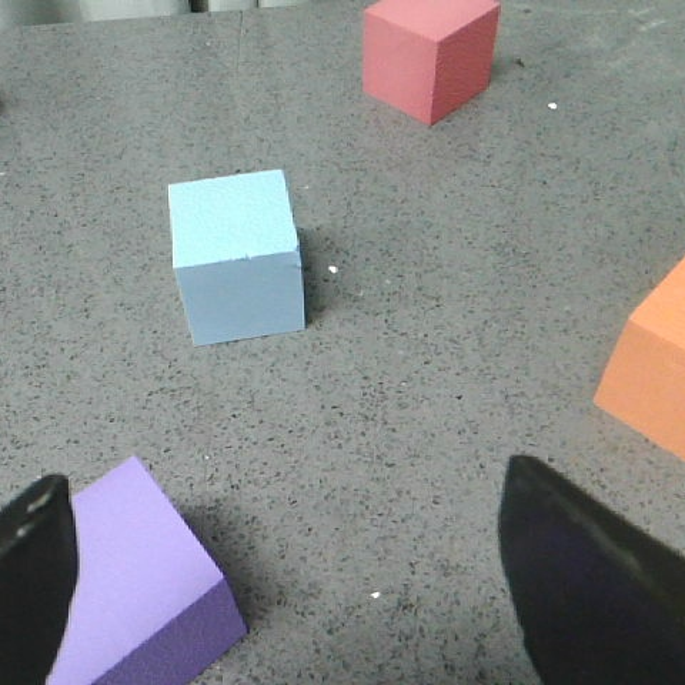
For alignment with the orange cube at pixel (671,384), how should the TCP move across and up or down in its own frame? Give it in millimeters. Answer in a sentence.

The alignment correction needed for the orange cube at pixel (671,384) in the end effector's frame is 153 millimeters right and 51 millimeters down.

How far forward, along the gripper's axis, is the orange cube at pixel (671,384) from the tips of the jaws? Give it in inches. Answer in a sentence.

The gripper's remaining advance to be level with the orange cube at pixel (671,384) is 6.4 inches.

